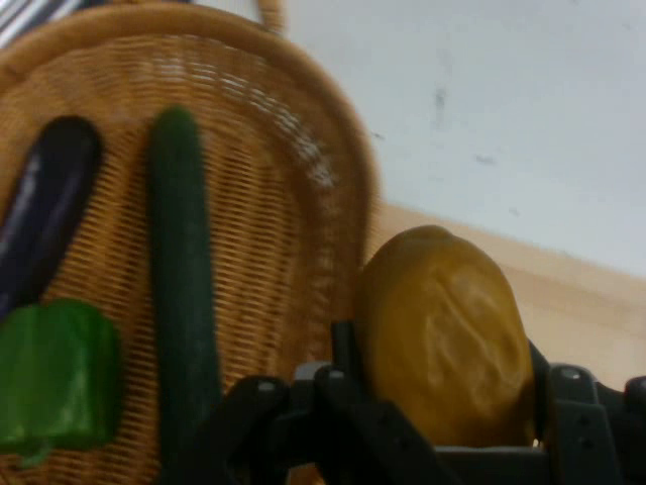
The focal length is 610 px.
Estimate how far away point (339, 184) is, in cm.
40.2
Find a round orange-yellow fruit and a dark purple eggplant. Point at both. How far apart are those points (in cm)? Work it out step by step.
Round orange-yellow fruit: at (444, 334), depth ≈ 14.5 cm
Dark purple eggplant: at (45, 207), depth ≈ 38.1 cm
Offset across the image ≈ 20.5 cm
Depth offset = 38.1 - 14.5 = 23.6 cm
Distance = sqrt(offset across the image^2 + depth offset^2) = sqrt(20.5^2 + 23.6^2) = 31.3 cm
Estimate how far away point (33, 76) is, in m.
0.40
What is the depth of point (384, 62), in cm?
48.1
